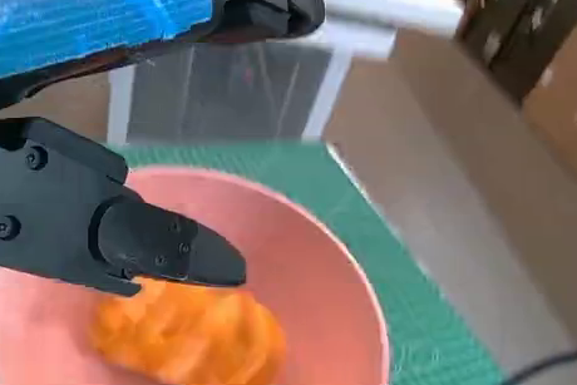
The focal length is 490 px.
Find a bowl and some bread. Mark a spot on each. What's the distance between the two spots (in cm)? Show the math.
Bowl: pixel (326, 276), depth ~ 28.6 cm
Bread: pixel (196, 337), depth ~ 25.5 cm
Difference in the image plane ~ 7.8 cm
Depth difference = 28.6 - 25.5 = 3.1 cm
Distance = sqrt(difference in the image plane**2 + depth difference**2) = sqrt(7.8**2 + 3.1**2) = 8.4 cm
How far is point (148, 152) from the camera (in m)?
0.490
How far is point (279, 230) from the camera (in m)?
0.305
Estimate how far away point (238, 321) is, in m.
0.260
